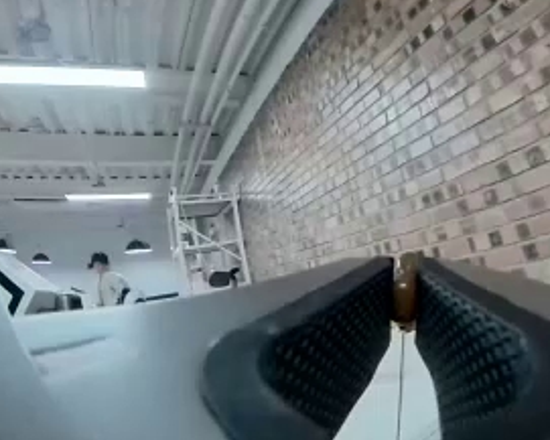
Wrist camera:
Let me know the depth of the point at column 421, row 234.
[A] 2.15 m
[B] 1.04 m
Answer:
[B] 1.04 m
Work out how far the point at column 214, row 47 is from the camera's viewpoint.
[A] 2.04 m
[B] 1.11 m
Answer:
[A] 2.04 m
I need the actual distance from the point at column 214, row 47 to the point at column 323, row 177, not the on-screen one.
[A] 0.85 m
[B] 1.27 m
Answer:
[B] 1.27 m
